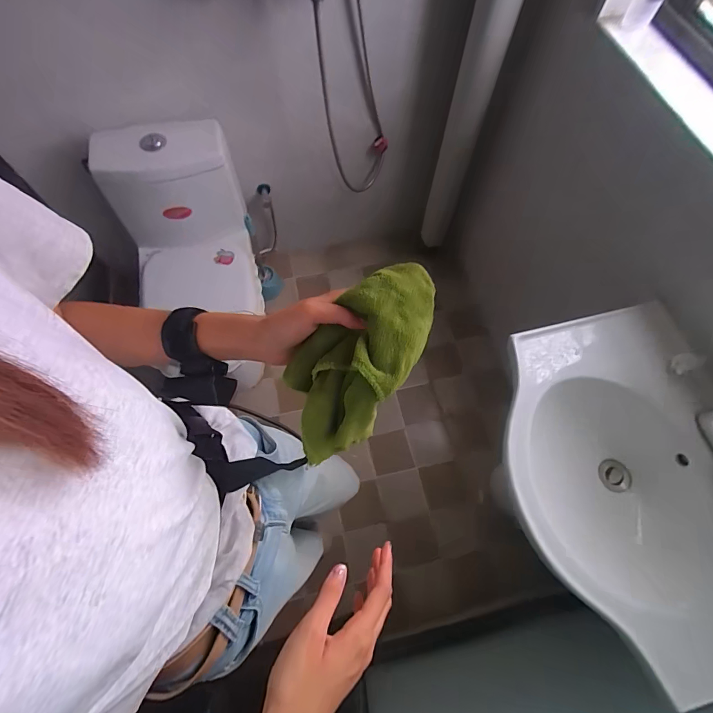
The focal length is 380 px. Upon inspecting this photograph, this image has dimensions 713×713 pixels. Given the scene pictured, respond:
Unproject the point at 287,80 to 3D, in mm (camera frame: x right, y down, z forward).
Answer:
(-199, -802, 1097)

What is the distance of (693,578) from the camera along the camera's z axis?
0.655 metres

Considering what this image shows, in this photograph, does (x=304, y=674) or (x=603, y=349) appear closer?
(x=304, y=674)

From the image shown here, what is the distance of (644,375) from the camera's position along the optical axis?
75.9 cm

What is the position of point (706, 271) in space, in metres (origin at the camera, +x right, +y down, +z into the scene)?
(0.708, -0.171, 0.763)

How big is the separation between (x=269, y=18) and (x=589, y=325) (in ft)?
3.457

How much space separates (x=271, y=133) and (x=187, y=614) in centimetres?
135.0

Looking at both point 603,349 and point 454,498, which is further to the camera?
point 454,498

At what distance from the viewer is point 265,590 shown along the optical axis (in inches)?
16.40

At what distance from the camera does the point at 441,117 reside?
1376mm

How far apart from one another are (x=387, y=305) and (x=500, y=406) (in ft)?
4.105

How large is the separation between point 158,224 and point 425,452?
3.985ft

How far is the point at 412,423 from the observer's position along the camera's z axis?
1495mm

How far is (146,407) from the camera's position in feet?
0.848

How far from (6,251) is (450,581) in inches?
54.46

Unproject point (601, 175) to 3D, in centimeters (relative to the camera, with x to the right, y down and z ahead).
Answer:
(69.0, -51.0, 106.5)

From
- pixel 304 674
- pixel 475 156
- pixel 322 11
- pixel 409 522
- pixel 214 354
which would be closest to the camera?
pixel 304 674

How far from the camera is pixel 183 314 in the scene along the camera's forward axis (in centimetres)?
36.2

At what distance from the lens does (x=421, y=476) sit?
1.405 meters

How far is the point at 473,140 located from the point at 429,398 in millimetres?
1029

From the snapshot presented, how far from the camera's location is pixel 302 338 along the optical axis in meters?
0.329

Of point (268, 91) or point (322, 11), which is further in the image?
point (268, 91)

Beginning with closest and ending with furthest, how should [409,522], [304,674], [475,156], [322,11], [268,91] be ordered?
1. [304,674]
2. [322,11]
3. [268,91]
4. [409,522]
5. [475,156]
